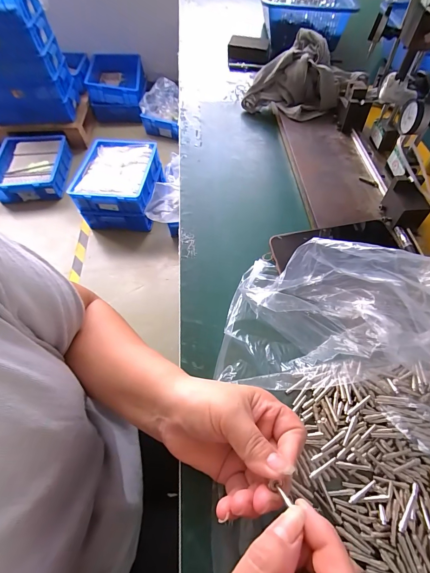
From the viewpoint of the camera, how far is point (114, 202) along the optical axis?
137.6 cm

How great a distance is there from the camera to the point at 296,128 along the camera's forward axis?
0.529 m

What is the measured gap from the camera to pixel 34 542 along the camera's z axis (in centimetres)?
21.0

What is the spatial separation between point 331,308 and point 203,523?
9.35 inches

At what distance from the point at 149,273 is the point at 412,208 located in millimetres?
1128

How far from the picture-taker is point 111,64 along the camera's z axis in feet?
7.707

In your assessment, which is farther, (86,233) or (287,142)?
(86,233)

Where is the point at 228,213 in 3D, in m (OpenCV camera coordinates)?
(0.028, -0.111, 0.447)

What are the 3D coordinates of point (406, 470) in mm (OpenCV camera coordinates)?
(169, 162, 225)

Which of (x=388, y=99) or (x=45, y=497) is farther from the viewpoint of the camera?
(x=388, y=99)

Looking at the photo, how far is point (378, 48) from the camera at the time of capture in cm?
51.5

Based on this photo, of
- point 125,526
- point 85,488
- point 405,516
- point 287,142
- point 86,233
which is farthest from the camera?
point 86,233

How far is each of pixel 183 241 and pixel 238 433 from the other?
269mm

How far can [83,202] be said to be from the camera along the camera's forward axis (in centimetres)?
140.4

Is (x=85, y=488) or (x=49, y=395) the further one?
(x=85, y=488)

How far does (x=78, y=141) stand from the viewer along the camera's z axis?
191.0cm

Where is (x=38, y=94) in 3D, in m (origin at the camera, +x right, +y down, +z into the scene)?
(-0.928, -1.050, 1.783)

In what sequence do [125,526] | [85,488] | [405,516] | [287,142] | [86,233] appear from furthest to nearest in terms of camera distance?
[86,233] > [287,142] > [125,526] > [85,488] > [405,516]

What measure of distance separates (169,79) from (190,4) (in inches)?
34.26

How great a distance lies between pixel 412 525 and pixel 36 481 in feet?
0.934

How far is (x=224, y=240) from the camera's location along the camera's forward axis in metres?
0.413

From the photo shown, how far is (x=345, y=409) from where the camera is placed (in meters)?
0.263

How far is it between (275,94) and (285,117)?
62mm
